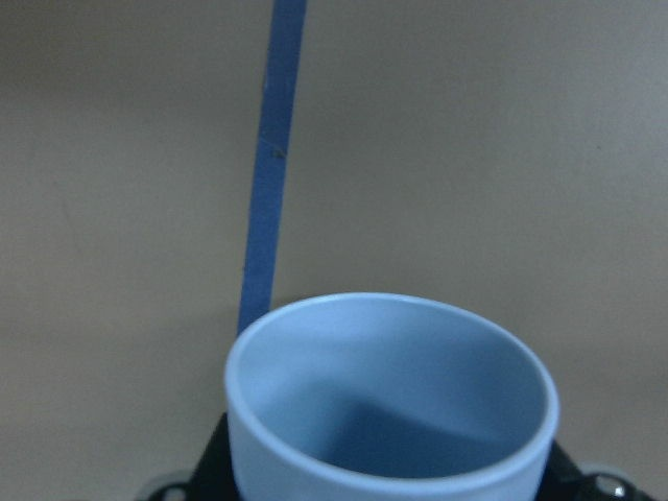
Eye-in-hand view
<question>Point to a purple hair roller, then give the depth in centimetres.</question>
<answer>not in frame</answer>
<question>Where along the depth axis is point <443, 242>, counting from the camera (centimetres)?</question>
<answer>about 16.7 cm</answer>
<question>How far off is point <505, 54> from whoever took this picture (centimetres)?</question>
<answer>about 15.9 cm</answer>
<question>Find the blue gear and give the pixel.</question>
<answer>not in this picture</answer>
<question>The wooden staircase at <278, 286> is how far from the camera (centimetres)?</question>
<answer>no wooden staircase visible</answer>
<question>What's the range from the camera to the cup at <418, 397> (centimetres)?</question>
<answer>about 15.6 cm</answer>
